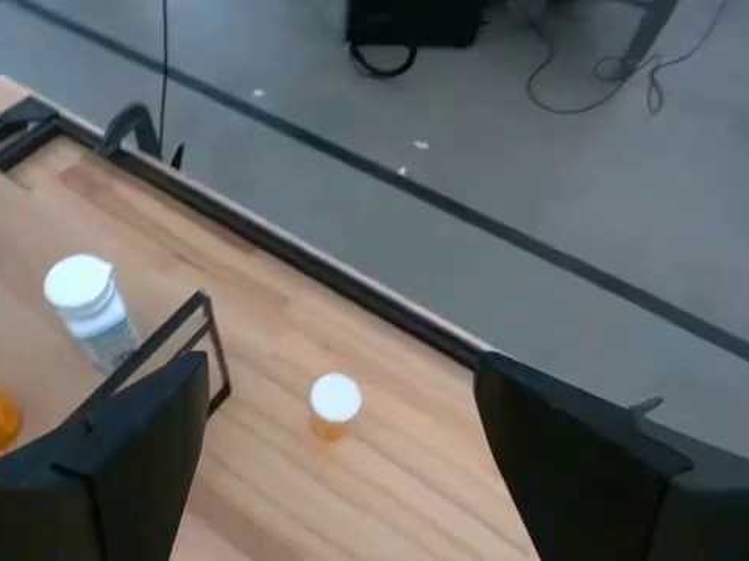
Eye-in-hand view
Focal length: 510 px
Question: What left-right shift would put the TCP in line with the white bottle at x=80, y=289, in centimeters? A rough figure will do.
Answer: 15 centimeters to the left.

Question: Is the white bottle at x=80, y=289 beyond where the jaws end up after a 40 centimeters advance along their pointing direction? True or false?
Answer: False.

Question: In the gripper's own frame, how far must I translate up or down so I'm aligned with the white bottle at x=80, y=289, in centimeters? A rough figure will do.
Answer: 6 centimeters down.

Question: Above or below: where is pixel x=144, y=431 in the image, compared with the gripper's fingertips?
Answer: Below.

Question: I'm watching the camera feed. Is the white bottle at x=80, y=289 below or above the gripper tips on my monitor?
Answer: Above.

